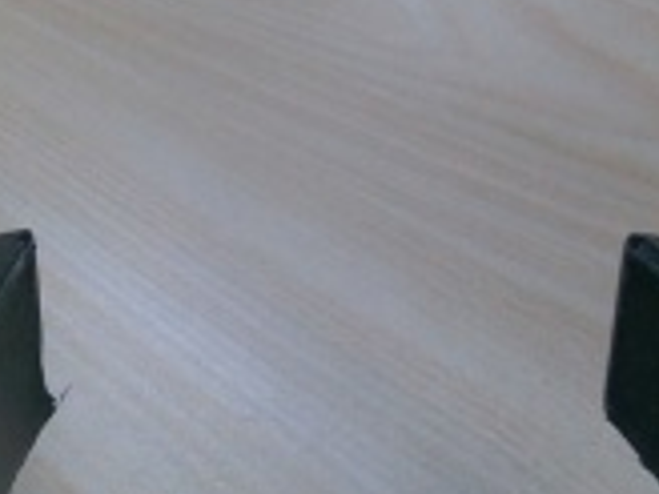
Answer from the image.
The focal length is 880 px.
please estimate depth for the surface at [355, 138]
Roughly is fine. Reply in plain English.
I'd say 19 centimeters.
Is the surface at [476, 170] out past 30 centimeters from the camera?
nope
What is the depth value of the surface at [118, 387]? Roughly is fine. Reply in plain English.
It's about 16 centimeters away.
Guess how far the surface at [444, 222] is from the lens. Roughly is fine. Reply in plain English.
The depth is 18 centimeters.
